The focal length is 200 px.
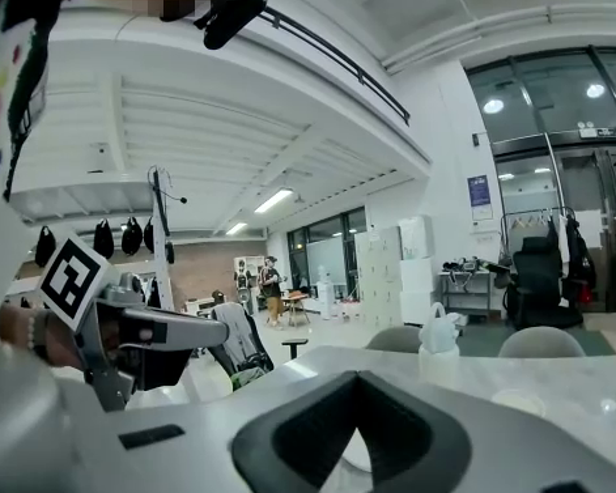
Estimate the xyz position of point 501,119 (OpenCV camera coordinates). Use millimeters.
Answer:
(2857, -2223, 1949)

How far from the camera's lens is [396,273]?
2.829 meters

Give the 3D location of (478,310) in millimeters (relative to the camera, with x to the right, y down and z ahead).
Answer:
(2290, 837, 1946)

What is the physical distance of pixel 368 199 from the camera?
3768 mm

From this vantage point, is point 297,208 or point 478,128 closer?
point 478,128

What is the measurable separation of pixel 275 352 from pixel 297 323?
149.4 centimetres

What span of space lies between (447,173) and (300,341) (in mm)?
3133

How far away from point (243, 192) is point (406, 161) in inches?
109.65

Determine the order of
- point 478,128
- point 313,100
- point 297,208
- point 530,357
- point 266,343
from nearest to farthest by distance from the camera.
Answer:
point 530,357, point 313,100, point 478,128, point 266,343, point 297,208

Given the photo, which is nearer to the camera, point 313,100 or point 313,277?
point 313,100

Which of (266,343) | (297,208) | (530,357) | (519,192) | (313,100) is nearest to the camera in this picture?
(530,357)

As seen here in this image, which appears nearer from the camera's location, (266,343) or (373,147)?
(373,147)

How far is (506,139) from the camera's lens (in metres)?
1.914

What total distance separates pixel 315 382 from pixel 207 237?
5440 mm

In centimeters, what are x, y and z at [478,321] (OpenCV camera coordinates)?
(231.1, 99.6, 193.3)

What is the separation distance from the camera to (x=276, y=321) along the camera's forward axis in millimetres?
4512

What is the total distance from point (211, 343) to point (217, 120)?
2410 mm

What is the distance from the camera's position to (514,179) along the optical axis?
6.074 feet

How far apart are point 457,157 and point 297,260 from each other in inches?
163.29

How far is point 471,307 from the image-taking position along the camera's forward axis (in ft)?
6.773

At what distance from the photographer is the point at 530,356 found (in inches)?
10.63

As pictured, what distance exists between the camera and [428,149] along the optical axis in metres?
2.783

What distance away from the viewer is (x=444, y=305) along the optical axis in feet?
7.858
